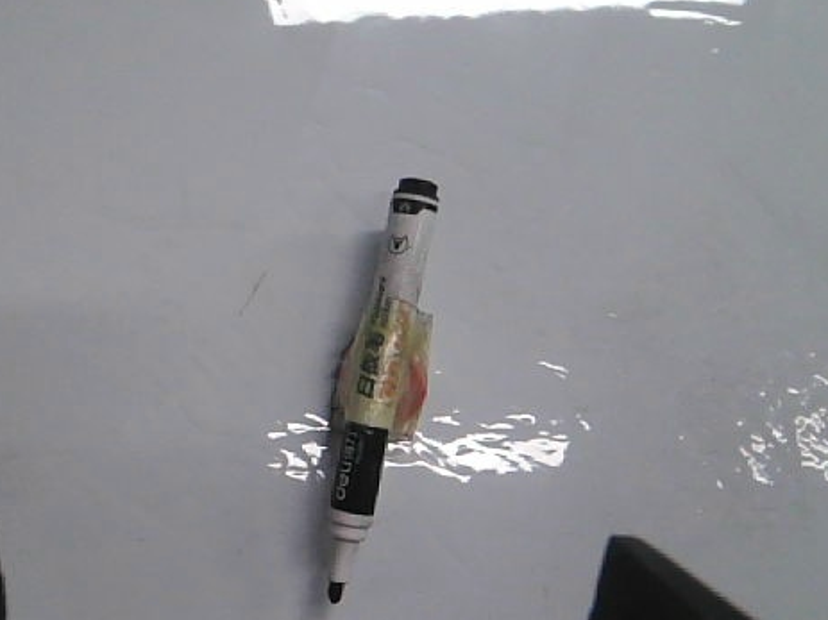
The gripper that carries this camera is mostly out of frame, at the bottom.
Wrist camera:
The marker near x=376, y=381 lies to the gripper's right.
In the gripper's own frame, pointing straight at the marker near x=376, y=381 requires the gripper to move down.
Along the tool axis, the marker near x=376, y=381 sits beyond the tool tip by 156 mm.
